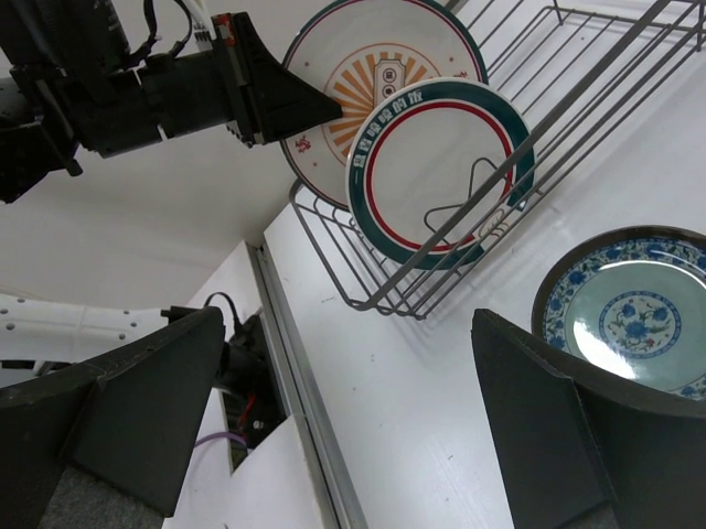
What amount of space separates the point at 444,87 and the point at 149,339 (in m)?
0.34

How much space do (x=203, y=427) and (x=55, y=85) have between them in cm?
52.1

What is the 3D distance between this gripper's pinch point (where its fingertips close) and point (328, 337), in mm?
417

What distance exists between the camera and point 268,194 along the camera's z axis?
0.78 metres

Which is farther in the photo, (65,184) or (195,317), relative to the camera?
(65,184)

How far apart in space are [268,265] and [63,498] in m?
0.69

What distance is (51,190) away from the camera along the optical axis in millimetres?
649

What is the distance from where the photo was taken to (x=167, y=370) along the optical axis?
0.11 meters

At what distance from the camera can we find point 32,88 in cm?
28.7

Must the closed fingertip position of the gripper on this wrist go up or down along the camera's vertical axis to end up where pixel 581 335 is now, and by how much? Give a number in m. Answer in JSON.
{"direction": "down", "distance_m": 0.041}

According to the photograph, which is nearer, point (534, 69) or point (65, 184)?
point (534, 69)

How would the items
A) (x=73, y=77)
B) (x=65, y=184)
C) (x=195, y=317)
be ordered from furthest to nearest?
(x=65, y=184) → (x=73, y=77) → (x=195, y=317)

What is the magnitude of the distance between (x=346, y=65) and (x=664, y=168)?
0.938 feet

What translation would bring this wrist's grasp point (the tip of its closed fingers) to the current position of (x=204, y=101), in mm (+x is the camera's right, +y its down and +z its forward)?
(-115, -141, 180)

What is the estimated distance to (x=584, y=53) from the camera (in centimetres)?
47.7

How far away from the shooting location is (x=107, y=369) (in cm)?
8.9

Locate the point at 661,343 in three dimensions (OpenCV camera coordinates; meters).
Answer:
(0.216, 0.059, 0.309)

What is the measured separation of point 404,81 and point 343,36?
0.207 feet

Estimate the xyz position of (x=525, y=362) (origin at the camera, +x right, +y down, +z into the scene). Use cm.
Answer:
(3.8, 2.3, 9.9)

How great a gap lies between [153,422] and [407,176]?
340mm

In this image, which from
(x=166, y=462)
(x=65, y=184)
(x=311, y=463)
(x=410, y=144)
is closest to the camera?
(x=166, y=462)

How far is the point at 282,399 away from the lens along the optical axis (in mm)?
549

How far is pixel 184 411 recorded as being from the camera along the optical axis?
11.7 centimetres

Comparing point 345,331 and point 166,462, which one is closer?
point 166,462

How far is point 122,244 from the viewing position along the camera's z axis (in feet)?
2.42

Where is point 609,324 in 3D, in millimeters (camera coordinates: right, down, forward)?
(194, 50, 337)

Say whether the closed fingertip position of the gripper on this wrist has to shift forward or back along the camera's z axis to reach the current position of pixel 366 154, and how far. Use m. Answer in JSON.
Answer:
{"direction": "forward", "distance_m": 0.242}
